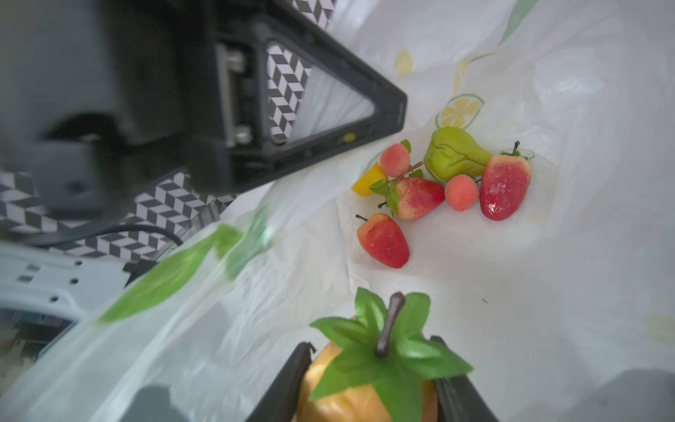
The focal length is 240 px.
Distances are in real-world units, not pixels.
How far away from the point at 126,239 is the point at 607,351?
0.78 metres

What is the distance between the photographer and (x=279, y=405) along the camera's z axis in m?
0.06

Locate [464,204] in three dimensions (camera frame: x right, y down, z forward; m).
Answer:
(0.137, -0.009, 0.279)

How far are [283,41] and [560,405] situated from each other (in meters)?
0.30

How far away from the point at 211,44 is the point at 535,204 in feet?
1.09

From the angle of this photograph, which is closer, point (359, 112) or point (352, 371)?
point (352, 371)

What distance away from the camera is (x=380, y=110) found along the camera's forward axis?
0.10m

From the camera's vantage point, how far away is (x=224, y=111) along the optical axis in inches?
2.83

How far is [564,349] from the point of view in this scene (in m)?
0.21

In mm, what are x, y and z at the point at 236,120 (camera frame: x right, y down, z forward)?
(-36, -28, 77)

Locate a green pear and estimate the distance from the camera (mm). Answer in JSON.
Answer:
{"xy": [454, 155], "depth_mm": 285}

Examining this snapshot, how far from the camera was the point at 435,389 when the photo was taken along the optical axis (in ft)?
0.24

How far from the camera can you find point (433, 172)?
0.30 m

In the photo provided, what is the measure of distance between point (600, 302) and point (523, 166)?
0.456 ft

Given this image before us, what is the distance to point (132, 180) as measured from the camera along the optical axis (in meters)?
0.07

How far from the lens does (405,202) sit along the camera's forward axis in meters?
0.29

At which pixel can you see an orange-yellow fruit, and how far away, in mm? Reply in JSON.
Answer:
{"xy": [351, 398], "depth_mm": 65}

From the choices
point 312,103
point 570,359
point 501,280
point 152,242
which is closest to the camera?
point 312,103

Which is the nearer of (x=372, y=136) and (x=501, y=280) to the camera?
(x=372, y=136)
